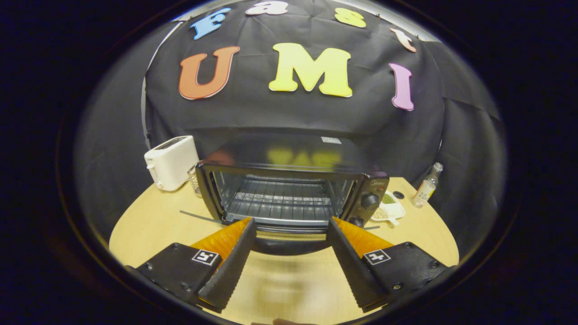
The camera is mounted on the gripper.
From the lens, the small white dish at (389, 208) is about 0.360m away.
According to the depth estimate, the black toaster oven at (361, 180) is 0.217m from the camera.
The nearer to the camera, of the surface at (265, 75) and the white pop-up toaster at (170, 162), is the white pop-up toaster at (170, 162).
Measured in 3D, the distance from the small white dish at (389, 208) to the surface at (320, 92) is 0.551m.
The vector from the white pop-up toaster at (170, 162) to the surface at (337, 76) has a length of 0.741m.
